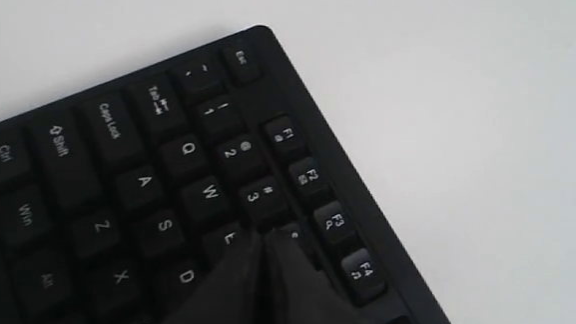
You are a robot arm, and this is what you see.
Relative to the end effector, the keyboard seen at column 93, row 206 falls on the left.
Along where the gripper points, the separation between its tips and the keyboard is 0.06m.
